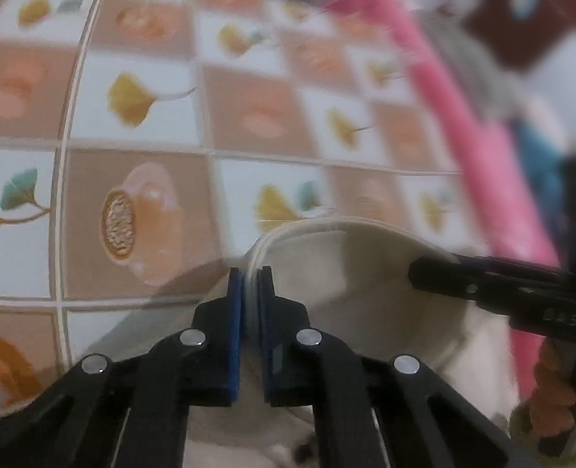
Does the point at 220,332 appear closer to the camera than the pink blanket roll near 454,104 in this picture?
Yes.
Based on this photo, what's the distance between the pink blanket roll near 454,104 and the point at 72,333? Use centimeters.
53.1
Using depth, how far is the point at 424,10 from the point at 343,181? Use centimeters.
54.0
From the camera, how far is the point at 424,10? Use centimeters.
49.8
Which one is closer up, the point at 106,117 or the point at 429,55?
point at 106,117
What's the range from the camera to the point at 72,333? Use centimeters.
12.4
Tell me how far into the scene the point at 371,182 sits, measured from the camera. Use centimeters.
28.4
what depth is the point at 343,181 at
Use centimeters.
26.4
